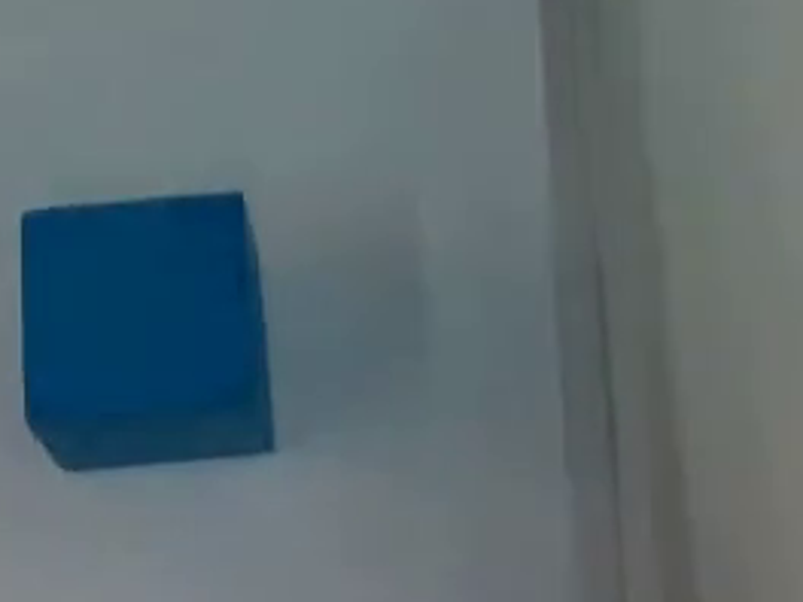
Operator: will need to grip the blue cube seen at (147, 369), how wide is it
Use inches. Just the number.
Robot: 2.0
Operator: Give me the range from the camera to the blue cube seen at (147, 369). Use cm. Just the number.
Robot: 38.3
